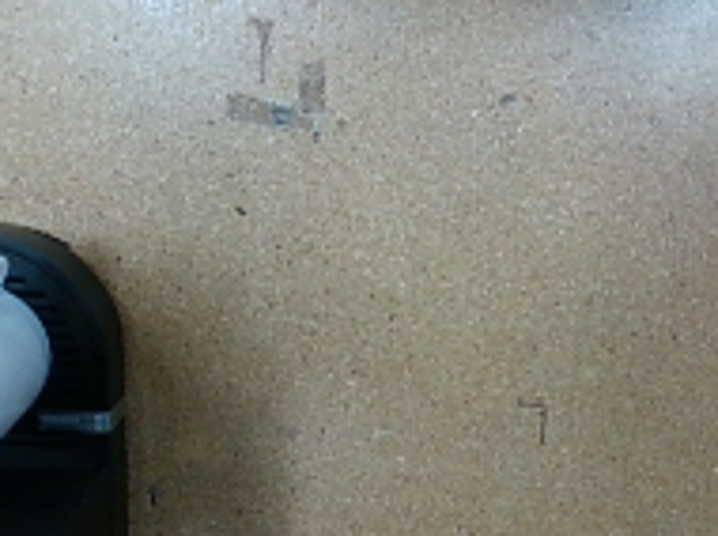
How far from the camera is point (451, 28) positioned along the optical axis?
522 millimetres

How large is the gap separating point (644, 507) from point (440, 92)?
0.23m

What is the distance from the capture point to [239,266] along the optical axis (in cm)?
55.0

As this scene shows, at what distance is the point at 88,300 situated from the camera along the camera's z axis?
53.0 cm

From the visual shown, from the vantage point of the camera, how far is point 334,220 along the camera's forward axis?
1.780 feet

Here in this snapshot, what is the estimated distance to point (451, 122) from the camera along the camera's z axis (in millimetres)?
530

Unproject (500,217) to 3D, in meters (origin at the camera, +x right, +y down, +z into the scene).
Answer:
(0.066, -0.024, 0.537)

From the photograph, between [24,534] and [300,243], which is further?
[300,243]

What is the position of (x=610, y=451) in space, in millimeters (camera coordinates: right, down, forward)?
(122, 89, 556)

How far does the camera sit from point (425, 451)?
0.56 m

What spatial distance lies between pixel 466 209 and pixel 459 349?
6.8 centimetres

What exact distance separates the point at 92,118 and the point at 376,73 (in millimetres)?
132

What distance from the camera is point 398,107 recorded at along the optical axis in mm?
530

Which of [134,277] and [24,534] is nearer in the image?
[24,534]

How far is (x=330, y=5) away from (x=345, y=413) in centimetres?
19.3

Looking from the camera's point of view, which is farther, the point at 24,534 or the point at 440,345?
the point at 440,345

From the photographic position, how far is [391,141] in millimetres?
533

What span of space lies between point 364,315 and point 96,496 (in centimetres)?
14.7

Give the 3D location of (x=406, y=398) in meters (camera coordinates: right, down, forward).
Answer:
(0.023, 0.063, 0.558)

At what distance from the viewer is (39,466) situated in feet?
1.78

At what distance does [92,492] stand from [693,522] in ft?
0.94
